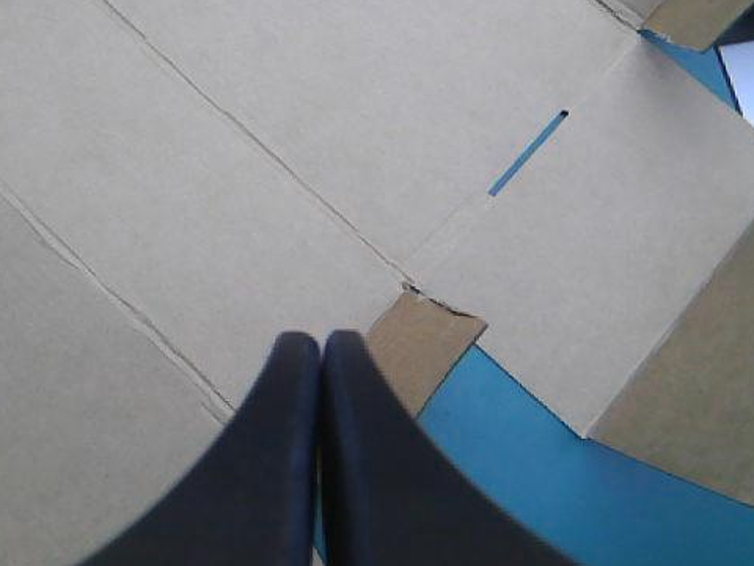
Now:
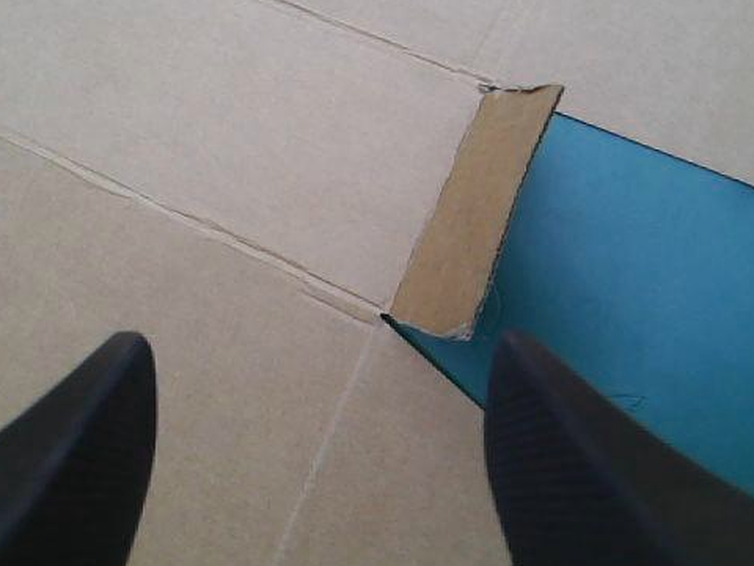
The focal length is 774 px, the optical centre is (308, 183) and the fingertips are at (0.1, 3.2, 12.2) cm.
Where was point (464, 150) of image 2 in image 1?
[377, 330]
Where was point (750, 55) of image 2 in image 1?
[602, 335]
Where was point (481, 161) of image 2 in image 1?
[397, 350]
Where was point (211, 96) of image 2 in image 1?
[183, 206]
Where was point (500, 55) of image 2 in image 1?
[426, 264]
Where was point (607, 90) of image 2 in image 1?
[496, 322]
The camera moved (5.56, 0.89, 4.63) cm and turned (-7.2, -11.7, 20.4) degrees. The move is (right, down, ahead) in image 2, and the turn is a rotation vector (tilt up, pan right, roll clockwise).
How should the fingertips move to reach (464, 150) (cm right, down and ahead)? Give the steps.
Match in image 1: (377, 330)
Lens distortion: small
Without the rotation = (377, 330) rotated by (7.2, 11.7, -20.4) degrees = (568, 174)
Shift in x = 568 − 464 = 104 px
Pixels from centre = 568 − 308 = 260 px
Depth = (focal length × move right − pixels from centre × move ahead) / shift = (774 × 5.56 − 260 × 4.63) / 104 = (4303.44 − 1203.8) / 104 = 3099.64 / 104 = 29.8 cm
Right of the camera = (x − centre x) × depth / focal length = (464 − 308) × 29.8 / 774 = 6.0 cm
Down from the camera = (y − centre y) × depth / focal length = (150 − 183) × 29.8 / 774 = -1.3 cm
From the fingertips = (right, down, depth) − fingertips = (6.0, -1.3, 29.8) − (0.1, 3.2, 12.2) = (5.9, -4.5, 17.6) cm
Between the fingers? no
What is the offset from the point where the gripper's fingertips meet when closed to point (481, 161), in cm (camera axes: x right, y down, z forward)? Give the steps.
Match in image 1: (397, 350)
Lens distortion: small
Without the rotation = (397, 350) rotated by (7.2, 11.7, -20.4) degrees = (596, 187)
Shift in x = 596 − 481 = 115 px
Pixels from centre = 596 − 308 = 288 px
Depth = (focal length × move right − pixels from centre × move ahead) / shift = (774 × 5.56 − 288 × 4.63) / 115 = (4303.44 − 1333.44) / 115 = 2970 / 115 = 25.8 cm
Right of the camera = (x − centre x) × depth / focal length = (481 − 308) × 25.8 / 774 = 5.8 cm
Down from the camera = (y − centre y) × depth / focal length = (161 − 183) × 25.8 / 774 = -0.7 cm
From the fingertips = (right, down, depth) − fingertips = (5.8, -0.7, 25.8) − (0.1, 3.2, 12.2) = (5.7, -3.9, 13.6) cm
Between the fingers? no
